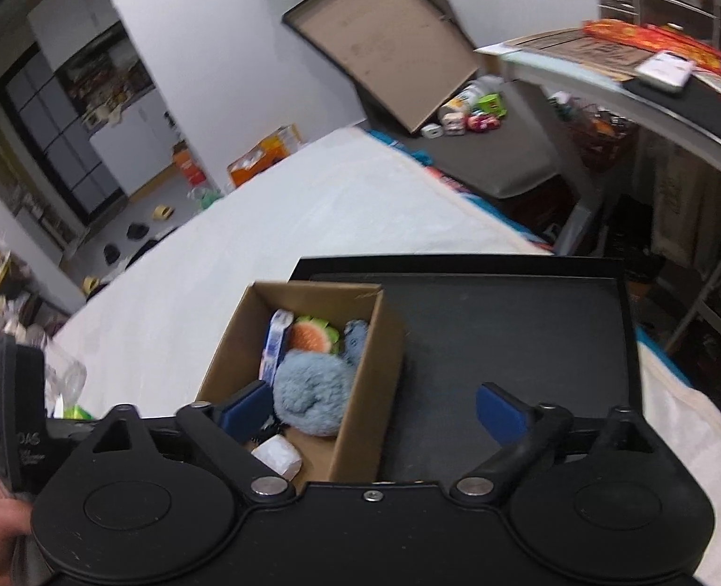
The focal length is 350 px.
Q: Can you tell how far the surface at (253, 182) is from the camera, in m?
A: Approximately 0.713 m
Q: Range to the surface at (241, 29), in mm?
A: Approximately 1082 mm
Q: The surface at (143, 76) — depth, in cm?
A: Approximately 189.4 cm
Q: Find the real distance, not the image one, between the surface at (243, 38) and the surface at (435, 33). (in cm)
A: Approximately 92.1 cm
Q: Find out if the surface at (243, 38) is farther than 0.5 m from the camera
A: Yes
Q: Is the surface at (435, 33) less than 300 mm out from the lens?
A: No
